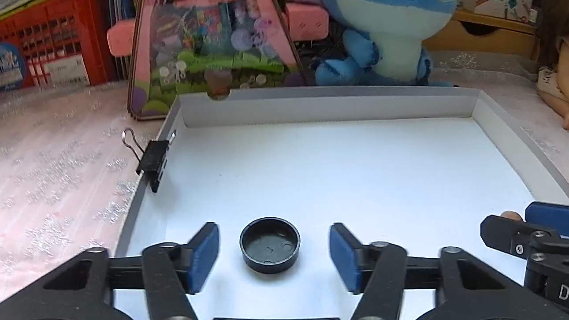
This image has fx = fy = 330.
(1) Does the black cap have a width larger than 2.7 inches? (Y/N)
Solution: N
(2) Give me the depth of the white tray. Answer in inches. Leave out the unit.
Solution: 11.4
